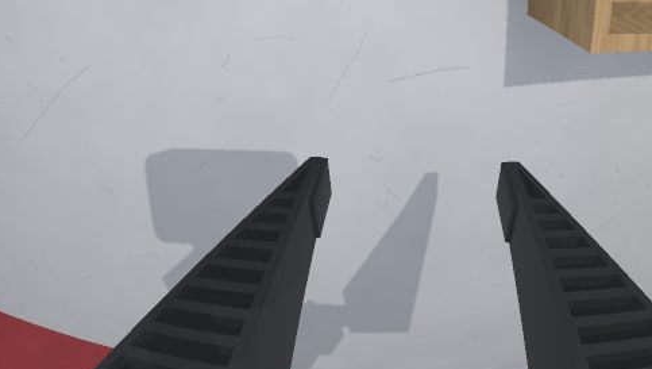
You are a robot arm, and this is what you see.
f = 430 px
[request] Which one is less deep in the scene, the spot at pixel <123, 258> or the spot at pixel <159, 34>?
[A] the spot at pixel <159, 34> [B] the spot at pixel <123, 258>
[reply] A
[request] Which sits in front relative to the camera, the spot at pixel <6, 10> or the spot at pixel <397, 325>?
[A] the spot at pixel <6, 10> [B] the spot at pixel <397, 325>
[reply] A
[request] The spot at pixel <159, 34> and the spot at pixel <405, 31>: distance?
[A] 74 mm [B] 112 mm [C] 170 mm
[reply] B
